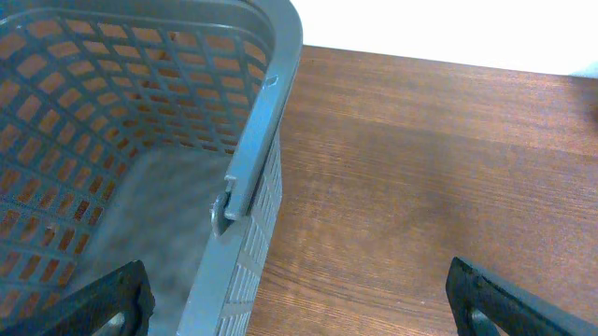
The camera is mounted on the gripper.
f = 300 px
pointing at the grey lattice plastic basket located at (135, 76): required horizontal and vertical move
A) left: 18.4 cm, up: 1.7 cm B) right: 18.4 cm, up: 1.7 cm
A)

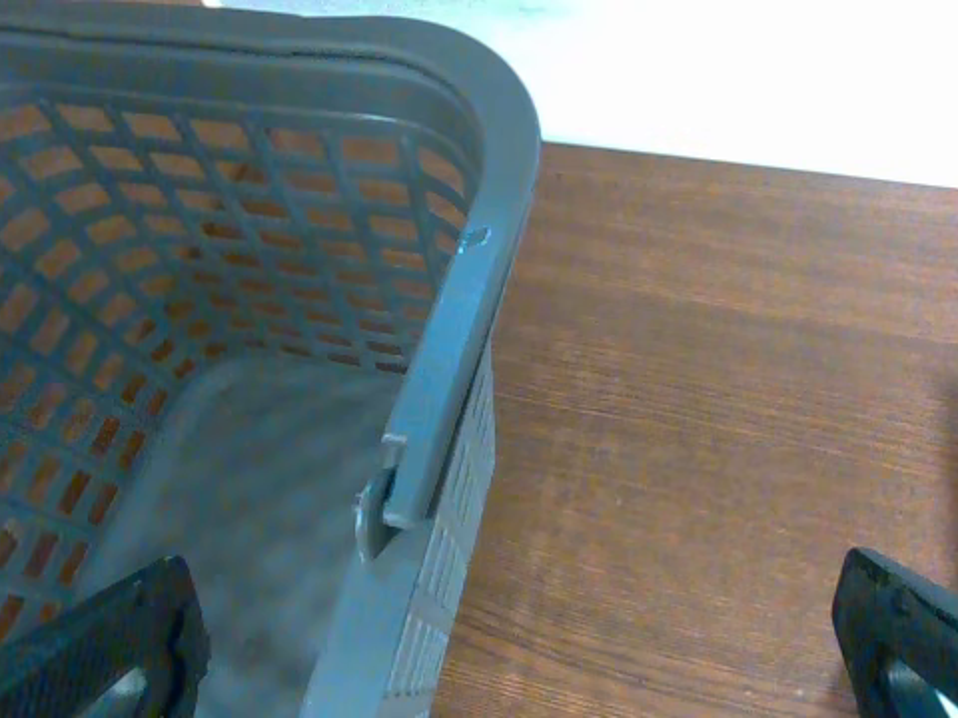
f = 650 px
pointing at the grey basket located at (206, 192): required horizontal and vertical move
A) left: 16.2 cm, up: 0.4 cm B) right: 16.2 cm, up: 0.4 cm
A)

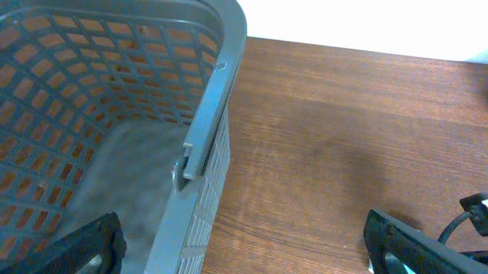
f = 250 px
pointing at the grey lattice plastic basket located at (114, 63): required horizontal and vertical move
A) right: 17.9 cm, up: 1.5 cm B) left: 17.9 cm, up: 1.5 cm
B)

